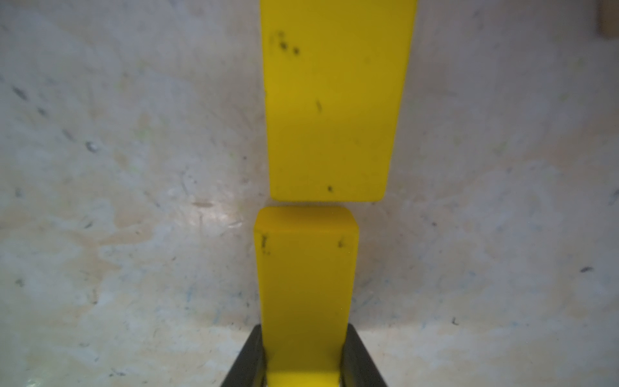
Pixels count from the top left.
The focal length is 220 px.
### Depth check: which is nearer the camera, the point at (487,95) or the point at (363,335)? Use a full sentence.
Between the point at (487,95) and the point at (363,335), the one closer to the camera is the point at (487,95).

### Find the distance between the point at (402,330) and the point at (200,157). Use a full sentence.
As the crow flies, the point at (402,330) to the point at (200,157) is 10.4 centimeters.

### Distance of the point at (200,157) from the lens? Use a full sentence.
The point at (200,157) lies at roughly 6.3 centimeters from the camera.

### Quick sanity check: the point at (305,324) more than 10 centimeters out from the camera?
No

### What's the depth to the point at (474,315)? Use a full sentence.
The photo places the point at (474,315) at a depth of 9.2 centimeters.

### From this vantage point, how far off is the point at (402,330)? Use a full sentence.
The range from the camera to the point at (402,330) is 9.6 centimeters.

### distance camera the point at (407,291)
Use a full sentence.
From where the picture was taken, the point at (407,291) is about 8.6 centimeters away.

